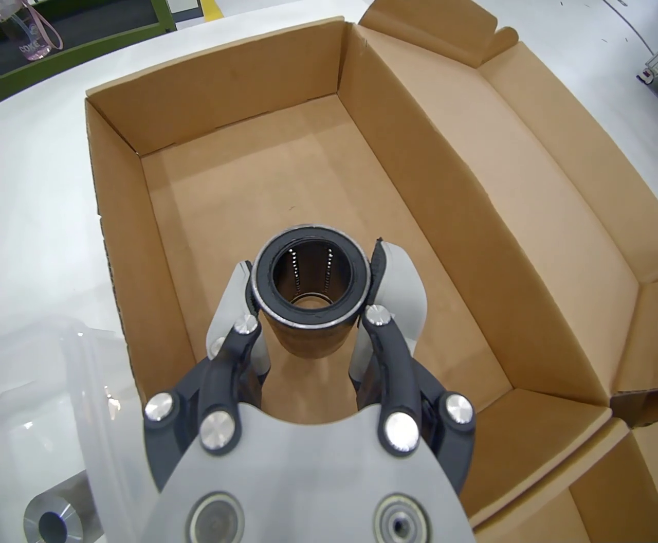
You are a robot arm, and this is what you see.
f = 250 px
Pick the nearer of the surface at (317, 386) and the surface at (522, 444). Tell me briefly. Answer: The surface at (522, 444), I think.
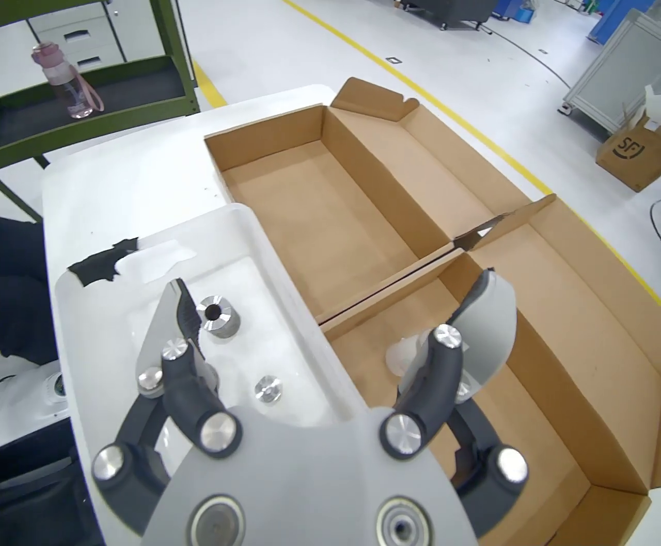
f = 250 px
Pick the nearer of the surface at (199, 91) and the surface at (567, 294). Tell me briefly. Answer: The surface at (567, 294), I think.
